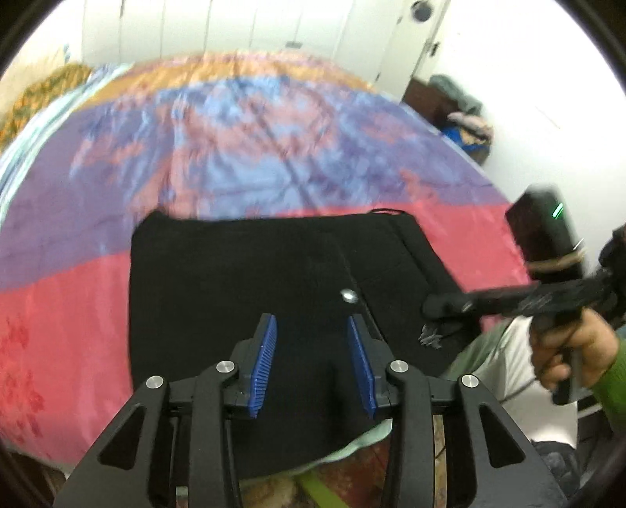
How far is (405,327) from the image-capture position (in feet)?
0.59

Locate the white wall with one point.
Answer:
[528, 78]

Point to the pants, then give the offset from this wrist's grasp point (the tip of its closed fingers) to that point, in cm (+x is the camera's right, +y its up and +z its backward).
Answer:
(243, 281), offset (-5.3, 1.6, -5.7)

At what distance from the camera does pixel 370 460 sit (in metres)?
0.50

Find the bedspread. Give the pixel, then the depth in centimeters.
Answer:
(243, 149), 38.5 centimeters

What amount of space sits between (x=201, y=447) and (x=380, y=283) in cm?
18.6

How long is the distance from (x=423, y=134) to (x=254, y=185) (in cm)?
59.8

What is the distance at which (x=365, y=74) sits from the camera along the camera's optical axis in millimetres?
2301

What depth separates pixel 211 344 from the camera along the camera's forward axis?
0.15 meters

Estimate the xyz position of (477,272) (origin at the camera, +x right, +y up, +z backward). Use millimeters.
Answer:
(267, -22, -317)

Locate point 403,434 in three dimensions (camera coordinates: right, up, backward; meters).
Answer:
(0.023, -0.044, -0.045)

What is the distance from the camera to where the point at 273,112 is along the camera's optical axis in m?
0.48

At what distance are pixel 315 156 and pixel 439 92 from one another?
173.4 centimetres

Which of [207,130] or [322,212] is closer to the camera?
[322,212]

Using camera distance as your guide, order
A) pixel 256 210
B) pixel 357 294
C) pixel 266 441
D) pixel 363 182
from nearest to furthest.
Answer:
pixel 266 441 → pixel 357 294 → pixel 256 210 → pixel 363 182

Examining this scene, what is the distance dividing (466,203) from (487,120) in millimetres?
1782

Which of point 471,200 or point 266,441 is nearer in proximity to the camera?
point 266,441

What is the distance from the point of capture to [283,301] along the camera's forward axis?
0.597ft

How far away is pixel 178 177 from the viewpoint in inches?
12.56

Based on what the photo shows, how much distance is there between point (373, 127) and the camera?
54.5 cm
